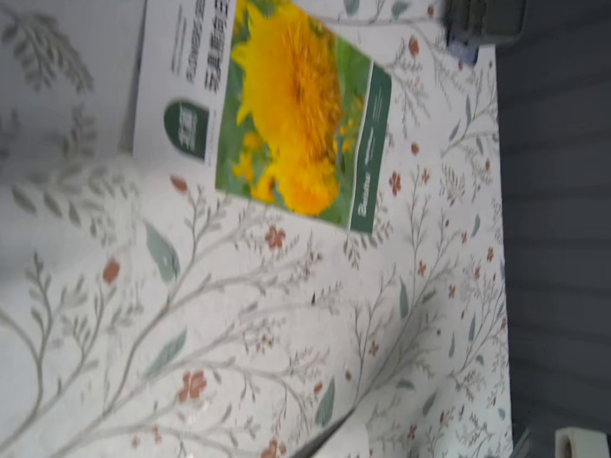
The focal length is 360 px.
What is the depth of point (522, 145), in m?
0.458
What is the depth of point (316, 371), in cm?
24.7
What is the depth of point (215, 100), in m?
0.185
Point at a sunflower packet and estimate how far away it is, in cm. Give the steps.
Location: (266, 100)
Edge pixels: (231, 193), (289, 1)
Apparent size = √((289 − 231)² + (193 − 1)²) = 201 px
Real size ≈ 11.2 cm
Depth = focal length × real size / apparent size = 360 × 11.2 / 201 = 20.1 cm
